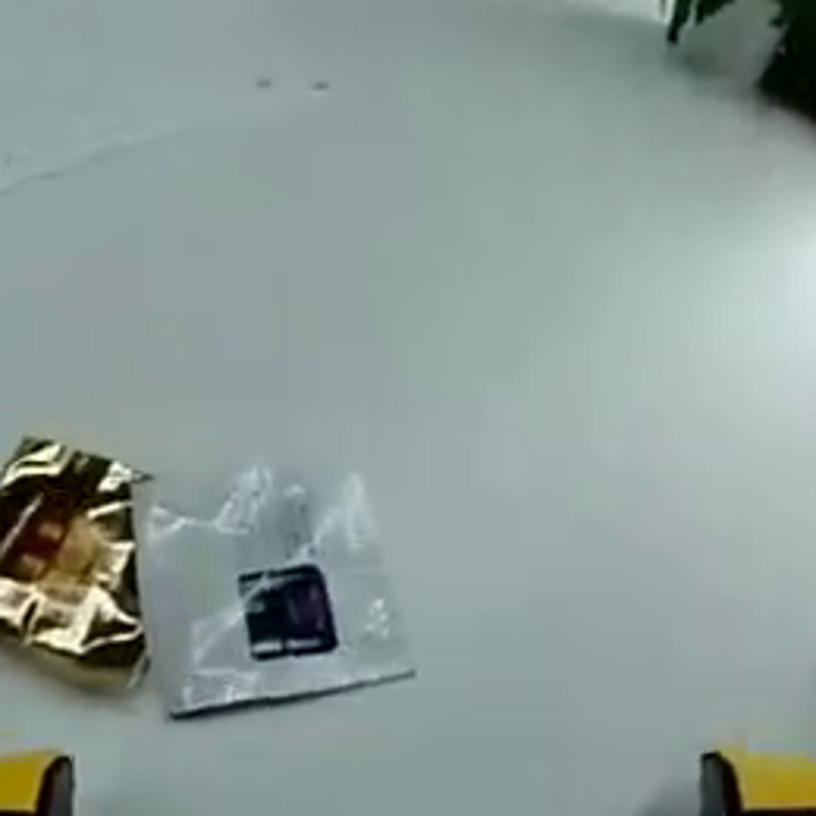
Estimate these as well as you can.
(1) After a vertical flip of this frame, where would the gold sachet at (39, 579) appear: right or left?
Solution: Left.
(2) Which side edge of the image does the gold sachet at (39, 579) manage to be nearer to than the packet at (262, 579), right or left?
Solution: Left.
